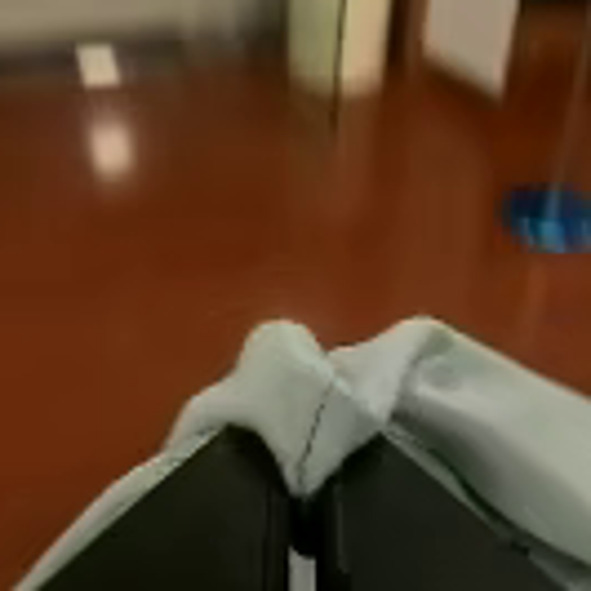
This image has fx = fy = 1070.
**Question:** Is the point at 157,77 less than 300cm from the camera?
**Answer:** Yes.

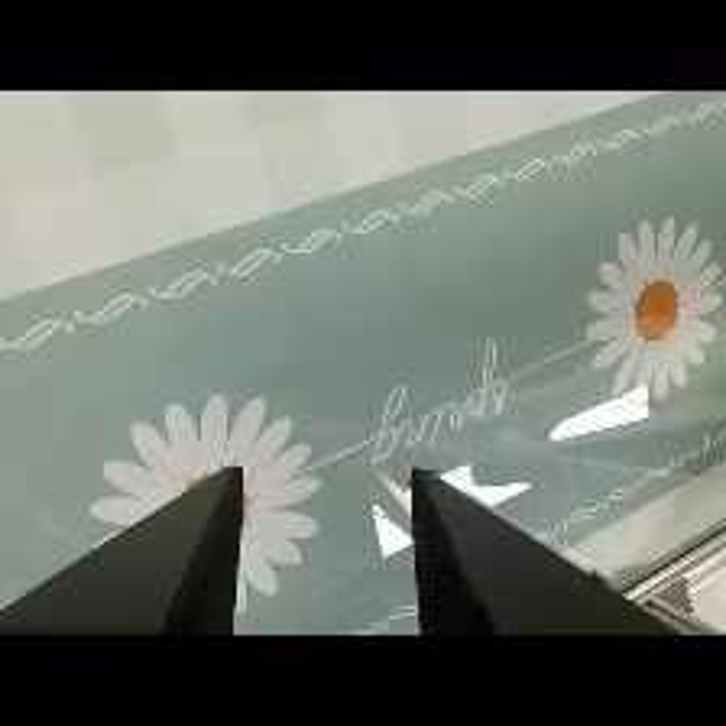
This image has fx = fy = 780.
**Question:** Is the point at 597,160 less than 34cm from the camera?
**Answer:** No.

